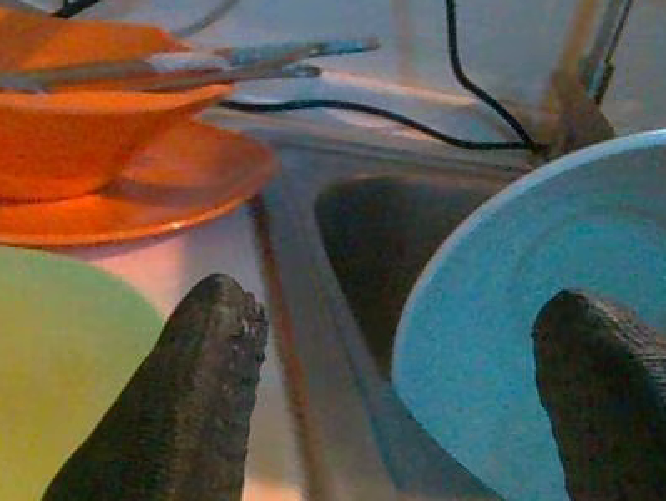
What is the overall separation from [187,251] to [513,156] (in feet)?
1.139

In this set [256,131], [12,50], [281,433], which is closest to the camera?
[281,433]

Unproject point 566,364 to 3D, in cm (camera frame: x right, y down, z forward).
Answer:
(3.2, 1.6, 9.0)

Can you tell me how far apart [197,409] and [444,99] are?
0.514 metres

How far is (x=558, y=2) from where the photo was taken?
542 mm

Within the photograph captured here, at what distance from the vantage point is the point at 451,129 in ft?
1.819

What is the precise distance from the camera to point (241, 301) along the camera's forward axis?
0.095 meters

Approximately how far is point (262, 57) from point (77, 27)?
0.117m

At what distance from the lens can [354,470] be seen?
0.182 m

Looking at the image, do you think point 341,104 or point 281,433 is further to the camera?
point 341,104

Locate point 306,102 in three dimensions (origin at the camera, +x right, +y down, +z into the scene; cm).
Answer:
(-2.1, -11.4, 53.0)

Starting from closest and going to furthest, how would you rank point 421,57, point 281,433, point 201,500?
point 201,500 < point 281,433 < point 421,57

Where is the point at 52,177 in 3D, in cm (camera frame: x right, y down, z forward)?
(-11.4, -2.9, 27.5)

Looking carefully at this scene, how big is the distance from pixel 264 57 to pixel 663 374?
0.981 feet

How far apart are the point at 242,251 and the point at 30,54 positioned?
17.0 cm

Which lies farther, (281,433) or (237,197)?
(237,197)

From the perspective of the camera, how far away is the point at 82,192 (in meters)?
0.300

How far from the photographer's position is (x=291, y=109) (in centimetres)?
52.6

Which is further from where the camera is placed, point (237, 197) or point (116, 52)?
point (116, 52)

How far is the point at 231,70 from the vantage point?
336mm

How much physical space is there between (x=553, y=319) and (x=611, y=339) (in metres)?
0.015

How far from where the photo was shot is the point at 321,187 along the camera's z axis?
0.413m

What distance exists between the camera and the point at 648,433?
0.068 m
